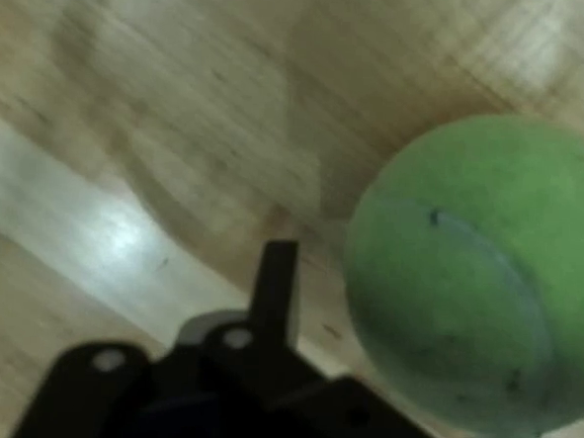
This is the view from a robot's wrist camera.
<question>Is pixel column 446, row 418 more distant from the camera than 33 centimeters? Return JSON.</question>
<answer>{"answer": false}</answer>
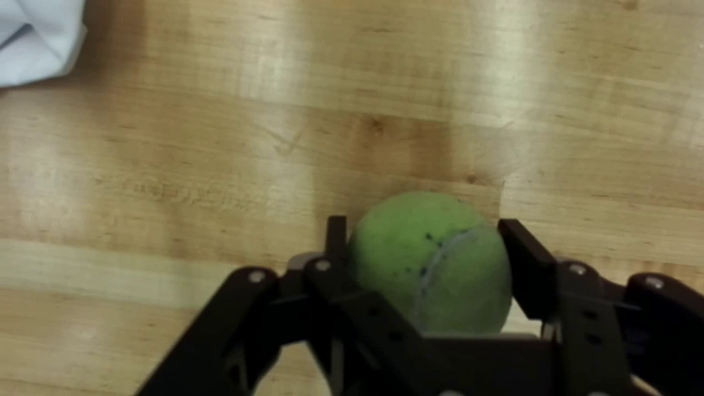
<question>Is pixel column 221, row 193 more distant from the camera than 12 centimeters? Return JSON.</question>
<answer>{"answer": true}</answer>
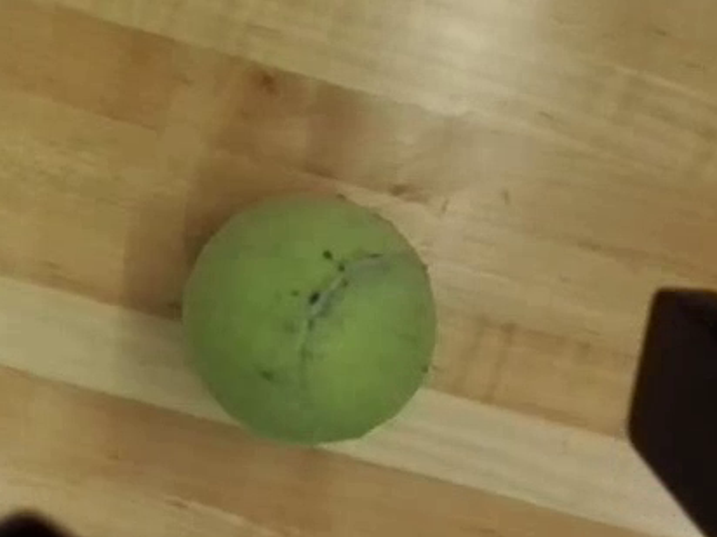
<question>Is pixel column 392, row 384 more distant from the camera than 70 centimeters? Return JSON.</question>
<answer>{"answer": false}</answer>
